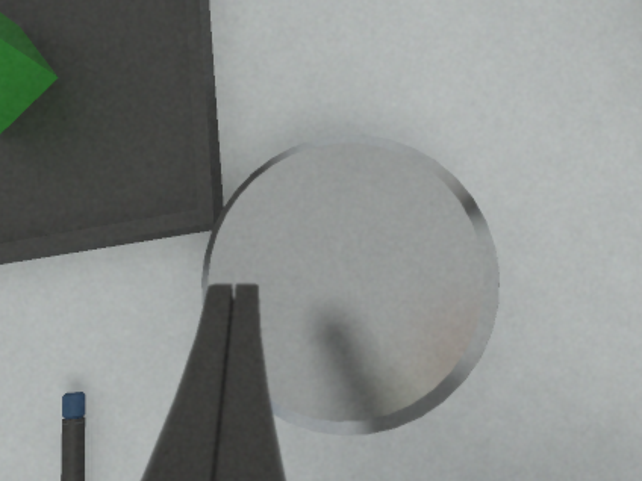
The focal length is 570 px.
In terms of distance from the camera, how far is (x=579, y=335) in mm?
173

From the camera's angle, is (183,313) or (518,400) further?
(183,313)

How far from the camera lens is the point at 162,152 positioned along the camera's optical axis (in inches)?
8.39

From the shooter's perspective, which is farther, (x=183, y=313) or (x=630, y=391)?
(x=183, y=313)

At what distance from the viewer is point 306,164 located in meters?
0.164

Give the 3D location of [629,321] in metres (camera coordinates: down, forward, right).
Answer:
(0.024, 0.170, 0.090)

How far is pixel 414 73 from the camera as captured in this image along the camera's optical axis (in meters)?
0.199

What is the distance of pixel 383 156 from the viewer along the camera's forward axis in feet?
0.523

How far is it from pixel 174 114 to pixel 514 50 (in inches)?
4.88

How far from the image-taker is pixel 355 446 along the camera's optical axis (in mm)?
181

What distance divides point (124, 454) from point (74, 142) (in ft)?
0.400

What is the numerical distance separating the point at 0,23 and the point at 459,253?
0.197 m

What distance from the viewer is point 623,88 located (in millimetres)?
182

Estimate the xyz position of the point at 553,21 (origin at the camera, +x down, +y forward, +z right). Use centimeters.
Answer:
(-7.3, 19.1, 7.7)

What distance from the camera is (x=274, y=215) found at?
0.164 meters

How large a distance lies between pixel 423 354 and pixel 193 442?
0.259 ft
